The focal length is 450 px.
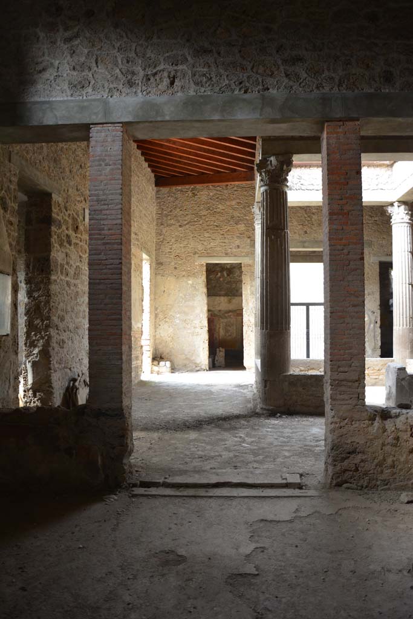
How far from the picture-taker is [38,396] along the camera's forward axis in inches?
295

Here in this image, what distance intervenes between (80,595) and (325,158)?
428 cm

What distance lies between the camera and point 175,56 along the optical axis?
4.58 m

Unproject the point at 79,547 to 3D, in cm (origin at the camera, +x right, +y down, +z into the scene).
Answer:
(-95, 178, 338)

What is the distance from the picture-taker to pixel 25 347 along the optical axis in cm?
750

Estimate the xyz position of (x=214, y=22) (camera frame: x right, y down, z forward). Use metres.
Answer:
(0.08, -2.88, 4.55)

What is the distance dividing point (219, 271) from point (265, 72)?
1355cm

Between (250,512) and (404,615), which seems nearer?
(404,615)

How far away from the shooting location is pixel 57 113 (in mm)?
4617

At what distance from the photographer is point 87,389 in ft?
28.6

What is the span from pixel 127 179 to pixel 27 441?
2.88m

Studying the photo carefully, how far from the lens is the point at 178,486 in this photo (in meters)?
4.50

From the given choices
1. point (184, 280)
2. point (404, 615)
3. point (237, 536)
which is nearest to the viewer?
point (404, 615)

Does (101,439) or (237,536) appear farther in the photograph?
(101,439)

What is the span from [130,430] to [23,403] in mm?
3485

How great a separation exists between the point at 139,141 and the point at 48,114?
20.3ft

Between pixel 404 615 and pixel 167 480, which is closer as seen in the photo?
pixel 404 615

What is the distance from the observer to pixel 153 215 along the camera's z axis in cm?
1416

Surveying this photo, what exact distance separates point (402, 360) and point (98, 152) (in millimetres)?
10095

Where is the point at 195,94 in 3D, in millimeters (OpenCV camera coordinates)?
(-110, -2169, 4574)

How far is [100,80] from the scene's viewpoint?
15.1 feet

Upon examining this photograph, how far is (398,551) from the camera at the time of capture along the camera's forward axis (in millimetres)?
3316

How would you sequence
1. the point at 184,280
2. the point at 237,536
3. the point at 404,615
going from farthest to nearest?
the point at 184,280 > the point at 237,536 > the point at 404,615
